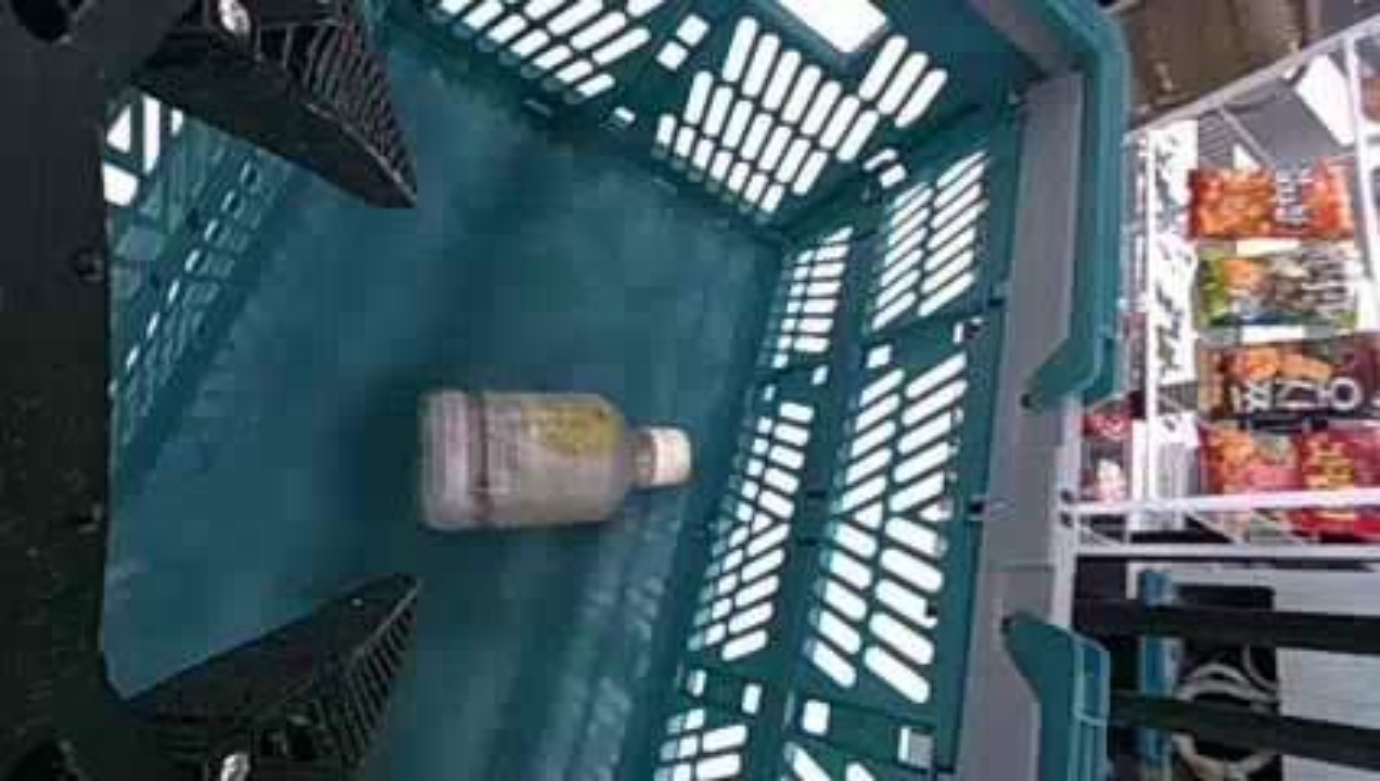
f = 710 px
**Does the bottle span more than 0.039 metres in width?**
Yes

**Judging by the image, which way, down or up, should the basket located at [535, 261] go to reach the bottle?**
Down

